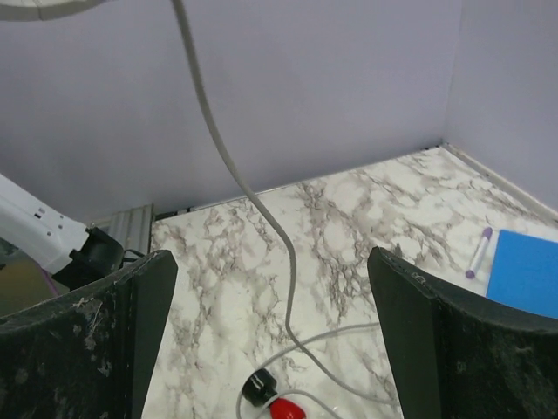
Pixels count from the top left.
1. Estimate the real-world distance between the point at (105, 365) and the point at (14, 50).
A) 129.0 cm B) 68.1 cm C) 35.9 cm D) 244.5 cm
B
2. Guess how far the point at (14, 50) is from the lens.
A) 26.1 cm B) 55.7 cm
B
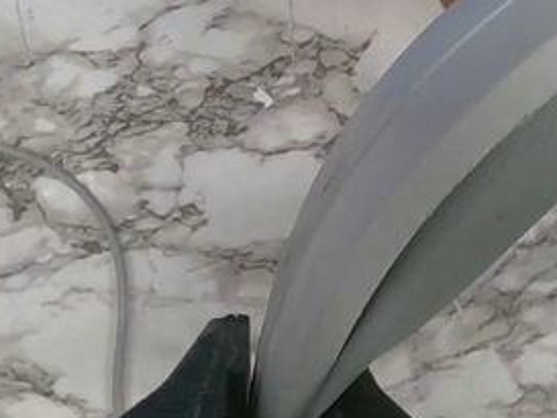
3. Estimate the real-world distance between the point at (358, 13) and the point at (21, 398).
A) 21.4 cm B) 9.8 cm C) 4.5 cm
A
4. Guess how far the point at (358, 13) is from the lens.
A) 19.7 cm B) 110.6 cm C) 62.2 cm D) 35.0 cm
D
